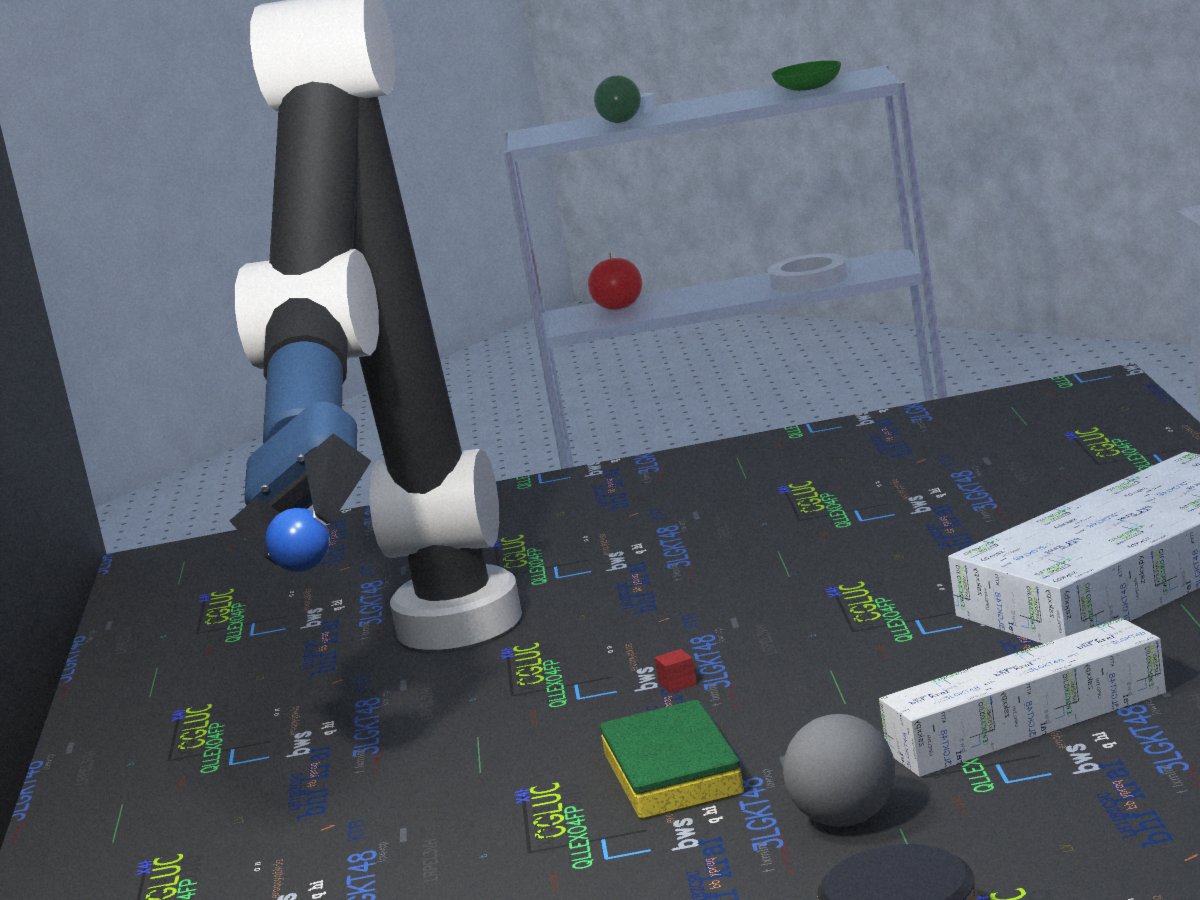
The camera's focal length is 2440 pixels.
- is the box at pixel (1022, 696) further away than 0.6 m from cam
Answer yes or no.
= Yes.
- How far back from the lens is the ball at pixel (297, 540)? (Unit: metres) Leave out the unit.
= 1.50
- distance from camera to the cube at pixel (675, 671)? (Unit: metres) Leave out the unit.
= 1.69
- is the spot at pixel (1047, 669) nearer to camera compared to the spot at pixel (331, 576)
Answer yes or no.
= Yes.
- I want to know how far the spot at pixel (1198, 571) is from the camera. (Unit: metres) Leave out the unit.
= 1.70
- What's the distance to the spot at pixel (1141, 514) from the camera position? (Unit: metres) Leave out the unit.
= 1.73
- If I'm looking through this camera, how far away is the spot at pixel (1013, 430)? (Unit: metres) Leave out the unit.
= 2.10
